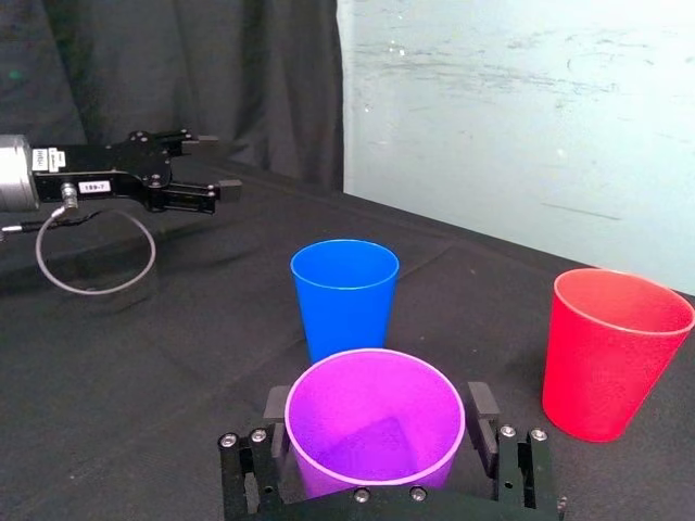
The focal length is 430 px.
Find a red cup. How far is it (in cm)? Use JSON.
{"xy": [611, 363], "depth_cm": 20.4}
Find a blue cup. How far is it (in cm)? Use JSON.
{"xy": [343, 276], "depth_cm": 28.8}
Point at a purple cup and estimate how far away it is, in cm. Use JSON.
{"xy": [375, 417], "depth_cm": 18.9}
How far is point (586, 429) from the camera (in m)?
0.233
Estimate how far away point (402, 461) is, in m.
0.191
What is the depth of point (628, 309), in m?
0.243
